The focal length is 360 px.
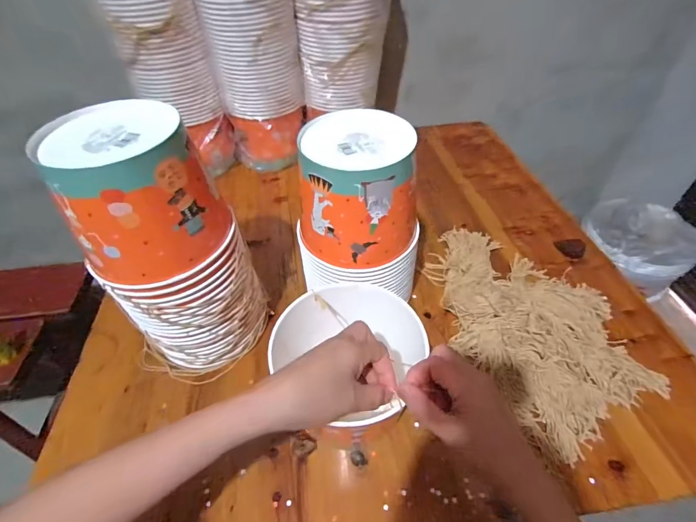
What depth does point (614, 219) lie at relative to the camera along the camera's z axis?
1159mm

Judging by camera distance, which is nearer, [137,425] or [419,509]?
[419,509]

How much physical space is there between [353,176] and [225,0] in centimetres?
47.9

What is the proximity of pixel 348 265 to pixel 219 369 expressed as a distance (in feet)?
0.792

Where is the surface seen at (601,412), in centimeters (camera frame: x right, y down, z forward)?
(31.1, 18.6, 44.0)

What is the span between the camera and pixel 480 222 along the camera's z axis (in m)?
0.699

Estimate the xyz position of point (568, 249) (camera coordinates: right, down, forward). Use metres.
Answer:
(0.378, -0.020, 0.614)

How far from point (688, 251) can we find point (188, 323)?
4.371ft

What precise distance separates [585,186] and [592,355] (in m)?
0.936

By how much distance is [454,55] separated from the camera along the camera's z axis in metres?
0.927

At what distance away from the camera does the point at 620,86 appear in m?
1.036

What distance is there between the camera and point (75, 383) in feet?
1.658

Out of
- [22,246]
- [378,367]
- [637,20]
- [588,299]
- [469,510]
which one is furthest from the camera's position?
[22,246]

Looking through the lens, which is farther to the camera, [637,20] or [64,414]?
[637,20]

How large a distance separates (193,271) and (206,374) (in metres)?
0.178

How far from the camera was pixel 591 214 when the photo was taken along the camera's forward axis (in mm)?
1213

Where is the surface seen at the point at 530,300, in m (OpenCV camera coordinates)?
(0.266, 0.057, 0.523)

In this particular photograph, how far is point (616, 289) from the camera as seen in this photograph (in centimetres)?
56.3

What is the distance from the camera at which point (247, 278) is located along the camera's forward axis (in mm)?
480

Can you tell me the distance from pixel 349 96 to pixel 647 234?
1025 millimetres

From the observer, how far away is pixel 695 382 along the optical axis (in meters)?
0.465

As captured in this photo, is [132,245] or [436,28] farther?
[436,28]

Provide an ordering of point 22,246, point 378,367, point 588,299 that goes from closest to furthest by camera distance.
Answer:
point 378,367, point 588,299, point 22,246
